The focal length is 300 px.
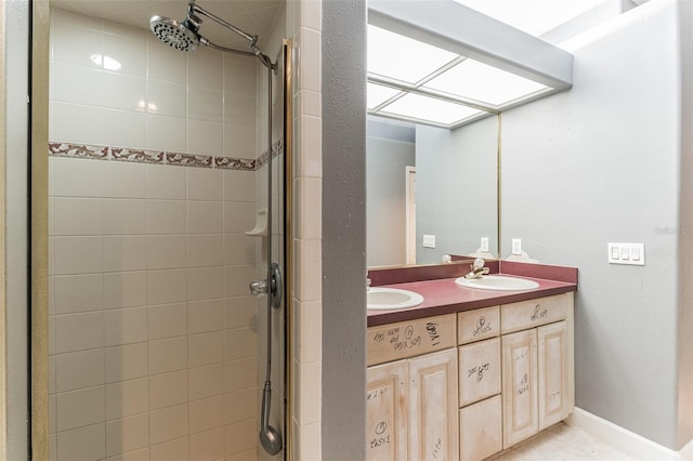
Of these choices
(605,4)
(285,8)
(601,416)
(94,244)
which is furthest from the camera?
(605,4)

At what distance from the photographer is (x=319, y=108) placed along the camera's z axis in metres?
0.87

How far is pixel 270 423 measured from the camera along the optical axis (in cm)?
114

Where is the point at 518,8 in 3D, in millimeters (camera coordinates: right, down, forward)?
(1190, -1543, 2070)

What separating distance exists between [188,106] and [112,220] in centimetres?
64

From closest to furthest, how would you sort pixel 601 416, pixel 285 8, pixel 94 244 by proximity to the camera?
pixel 285 8 < pixel 94 244 < pixel 601 416

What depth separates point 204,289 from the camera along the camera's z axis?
1513mm

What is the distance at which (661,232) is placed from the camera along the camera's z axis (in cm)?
146

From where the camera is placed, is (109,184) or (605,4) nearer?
(109,184)

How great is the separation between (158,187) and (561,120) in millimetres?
2330

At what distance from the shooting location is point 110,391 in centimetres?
135

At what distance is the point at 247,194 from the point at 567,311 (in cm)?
196

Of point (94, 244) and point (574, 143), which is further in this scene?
point (574, 143)

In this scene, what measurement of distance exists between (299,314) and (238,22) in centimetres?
131

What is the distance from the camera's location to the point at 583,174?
69.2 inches

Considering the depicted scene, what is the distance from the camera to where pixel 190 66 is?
57.6 inches

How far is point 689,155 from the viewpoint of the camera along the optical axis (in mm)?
1449

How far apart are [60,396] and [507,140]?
9.46 feet

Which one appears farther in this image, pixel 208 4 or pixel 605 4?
pixel 605 4

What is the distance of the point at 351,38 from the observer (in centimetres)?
92

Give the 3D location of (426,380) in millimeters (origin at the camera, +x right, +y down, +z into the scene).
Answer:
(331, 623, 1240)

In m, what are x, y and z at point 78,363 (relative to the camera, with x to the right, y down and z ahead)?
(-1.16, 0.58, 1.30)

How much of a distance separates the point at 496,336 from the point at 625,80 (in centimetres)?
151
